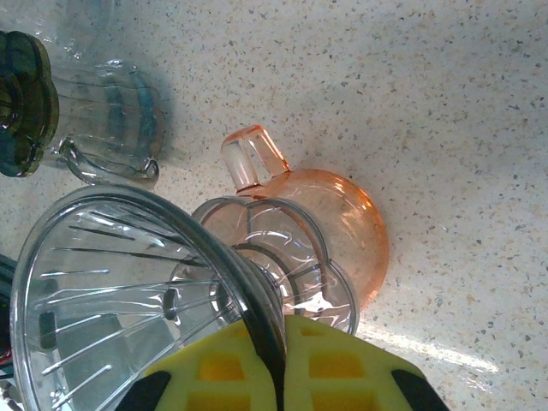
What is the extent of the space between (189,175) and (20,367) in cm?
19.0

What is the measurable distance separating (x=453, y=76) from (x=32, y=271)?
0.728 ft

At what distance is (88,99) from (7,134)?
54 mm

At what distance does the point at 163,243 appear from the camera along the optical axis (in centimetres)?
12.7

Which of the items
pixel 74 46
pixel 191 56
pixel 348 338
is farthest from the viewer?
pixel 74 46

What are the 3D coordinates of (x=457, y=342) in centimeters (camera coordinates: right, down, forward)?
(11.1, 8.1, 20.1)

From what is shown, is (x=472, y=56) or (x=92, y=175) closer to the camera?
(x=472, y=56)

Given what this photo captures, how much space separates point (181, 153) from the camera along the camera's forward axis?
0.934 ft

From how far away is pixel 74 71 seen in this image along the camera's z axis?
23.7 cm

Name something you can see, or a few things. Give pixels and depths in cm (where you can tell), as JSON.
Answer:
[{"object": "orange cup", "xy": [351, 231], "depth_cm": 21.7}, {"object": "clear ribbed dripper", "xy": [111, 291]}]

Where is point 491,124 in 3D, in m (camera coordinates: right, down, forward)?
(0.121, -0.047, 0.186)

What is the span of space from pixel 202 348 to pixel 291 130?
19.0 cm

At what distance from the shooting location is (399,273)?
213 millimetres

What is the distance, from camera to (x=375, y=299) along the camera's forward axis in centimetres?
22.1

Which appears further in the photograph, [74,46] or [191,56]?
[74,46]

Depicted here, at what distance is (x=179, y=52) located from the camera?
0.912ft

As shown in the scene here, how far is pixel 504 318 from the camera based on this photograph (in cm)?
19.0

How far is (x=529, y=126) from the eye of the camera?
17.8cm
